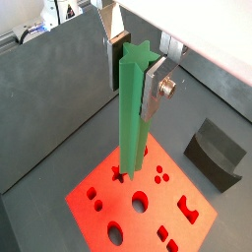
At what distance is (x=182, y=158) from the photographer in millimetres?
429

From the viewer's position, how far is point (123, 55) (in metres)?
0.139

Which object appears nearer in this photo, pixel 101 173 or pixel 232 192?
pixel 101 173

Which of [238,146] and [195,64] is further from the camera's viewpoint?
[195,64]

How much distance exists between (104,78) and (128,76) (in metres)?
0.369

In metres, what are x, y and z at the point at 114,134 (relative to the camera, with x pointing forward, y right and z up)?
(0.456, -0.025, -0.016)

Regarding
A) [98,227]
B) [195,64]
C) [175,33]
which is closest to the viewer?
[175,33]

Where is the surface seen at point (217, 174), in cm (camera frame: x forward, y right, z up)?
(37.5, 23.1, -8.8)

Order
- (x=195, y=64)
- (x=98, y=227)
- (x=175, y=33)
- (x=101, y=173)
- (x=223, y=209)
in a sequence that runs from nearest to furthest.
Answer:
(x=175, y=33)
(x=98, y=227)
(x=101, y=173)
(x=223, y=209)
(x=195, y=64)

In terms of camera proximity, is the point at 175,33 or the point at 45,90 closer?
the point at 175,33

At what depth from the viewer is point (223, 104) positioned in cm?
52.5

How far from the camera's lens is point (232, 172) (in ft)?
1.340

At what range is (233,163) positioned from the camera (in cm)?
41.8

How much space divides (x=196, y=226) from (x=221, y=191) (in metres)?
0.133

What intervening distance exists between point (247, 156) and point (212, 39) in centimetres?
50.1

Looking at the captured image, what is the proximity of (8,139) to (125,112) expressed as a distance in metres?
0.342

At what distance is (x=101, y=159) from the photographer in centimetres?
41.8

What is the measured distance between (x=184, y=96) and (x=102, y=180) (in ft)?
1.199

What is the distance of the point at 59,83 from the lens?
0.414 metres

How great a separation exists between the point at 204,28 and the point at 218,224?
15.79 inches

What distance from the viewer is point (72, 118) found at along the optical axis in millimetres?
442

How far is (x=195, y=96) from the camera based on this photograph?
21.17 inches

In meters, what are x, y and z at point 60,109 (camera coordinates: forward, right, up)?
(0.422, -0.171, 0.036)
